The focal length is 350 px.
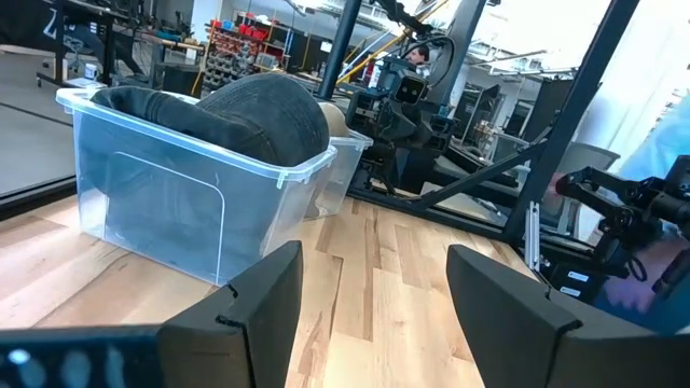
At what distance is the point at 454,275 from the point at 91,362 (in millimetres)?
86

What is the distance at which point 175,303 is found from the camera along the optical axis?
30.9 centimetres

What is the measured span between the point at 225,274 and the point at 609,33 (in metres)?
0.731

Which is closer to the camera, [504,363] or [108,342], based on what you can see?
[108,342]

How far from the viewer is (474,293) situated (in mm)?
88

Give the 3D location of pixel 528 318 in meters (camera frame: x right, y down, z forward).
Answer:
(0.035, 0.024, 0.068)

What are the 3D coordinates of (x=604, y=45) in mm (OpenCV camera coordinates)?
(457, -271, 616)

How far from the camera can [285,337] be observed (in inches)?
3.28

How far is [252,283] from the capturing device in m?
0.074

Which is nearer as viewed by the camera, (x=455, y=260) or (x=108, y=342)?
(x=108, y=342)

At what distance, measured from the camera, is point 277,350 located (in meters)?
0.077

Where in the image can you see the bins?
[253,205]

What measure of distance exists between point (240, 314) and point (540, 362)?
56mm

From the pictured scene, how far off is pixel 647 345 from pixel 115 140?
0.372 metres

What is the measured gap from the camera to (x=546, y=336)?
63mm

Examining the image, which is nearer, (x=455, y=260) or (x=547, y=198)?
(x=455, y=260)

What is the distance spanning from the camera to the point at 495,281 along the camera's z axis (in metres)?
0.079

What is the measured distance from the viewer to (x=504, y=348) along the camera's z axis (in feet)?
0.251
